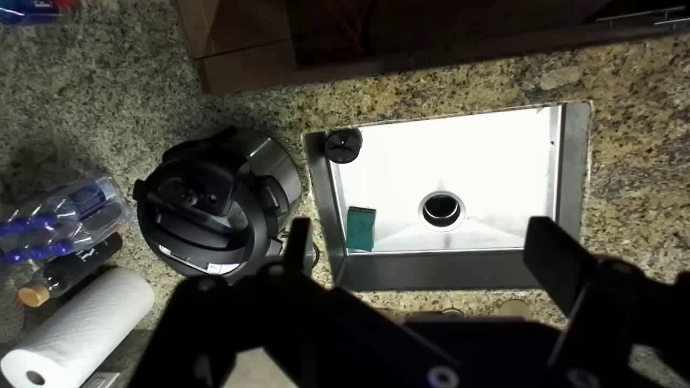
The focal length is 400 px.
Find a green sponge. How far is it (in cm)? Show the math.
Location: (360, 216)
Edge pixels: (358, 249), (361, 208)
Size in pixels = sqrt((361 - 358)**2 + (249 - 208)**2) = 41 px
True size ~ 11.1 cm
Depth = focal length * true size / size in pixels = 400 * 11.1 / 41 = 108.3 cm
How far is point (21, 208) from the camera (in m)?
0.800
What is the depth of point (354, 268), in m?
1.018
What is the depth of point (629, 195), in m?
0.733
